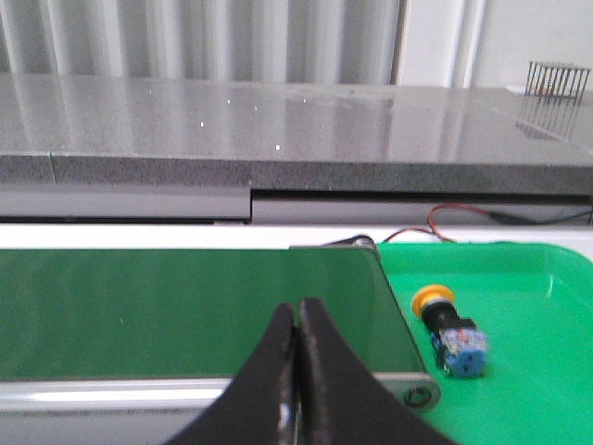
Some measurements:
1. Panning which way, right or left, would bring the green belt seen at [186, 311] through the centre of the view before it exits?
left
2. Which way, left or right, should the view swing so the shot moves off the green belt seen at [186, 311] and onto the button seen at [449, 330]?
right
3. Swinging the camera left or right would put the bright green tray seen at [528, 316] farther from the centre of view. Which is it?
left
